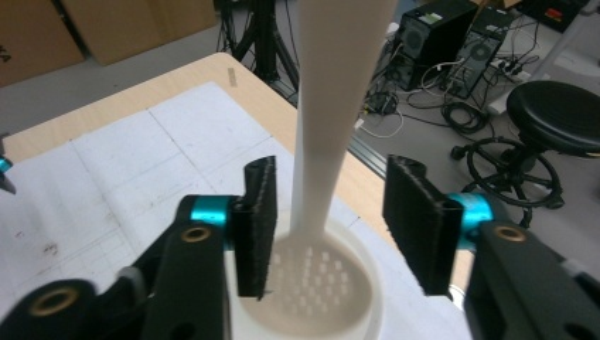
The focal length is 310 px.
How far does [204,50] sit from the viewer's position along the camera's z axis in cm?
178.5

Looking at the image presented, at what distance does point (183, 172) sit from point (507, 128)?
1568 mm

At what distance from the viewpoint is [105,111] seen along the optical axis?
1.826 ft

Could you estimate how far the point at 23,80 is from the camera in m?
1.519

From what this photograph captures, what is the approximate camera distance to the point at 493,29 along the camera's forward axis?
54.50 inches

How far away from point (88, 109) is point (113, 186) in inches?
8.33

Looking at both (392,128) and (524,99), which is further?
(392,128)

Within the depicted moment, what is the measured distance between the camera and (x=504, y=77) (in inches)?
67.13

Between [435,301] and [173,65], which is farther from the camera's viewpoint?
[173,65]

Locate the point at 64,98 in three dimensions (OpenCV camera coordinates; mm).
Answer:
(-1142, -345, 1481)

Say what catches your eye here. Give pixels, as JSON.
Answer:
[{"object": "perforated bowl", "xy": [312, 282]}]

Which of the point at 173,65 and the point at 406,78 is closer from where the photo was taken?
the point at 406,78

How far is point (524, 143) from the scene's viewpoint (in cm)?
97.5

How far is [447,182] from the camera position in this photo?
129.7 cm

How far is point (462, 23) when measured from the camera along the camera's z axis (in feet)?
4.765

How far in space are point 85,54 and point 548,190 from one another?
2349mm

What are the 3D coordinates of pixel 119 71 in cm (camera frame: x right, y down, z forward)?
(-95.6, -52.0, 162.2)

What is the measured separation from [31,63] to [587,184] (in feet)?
8.655
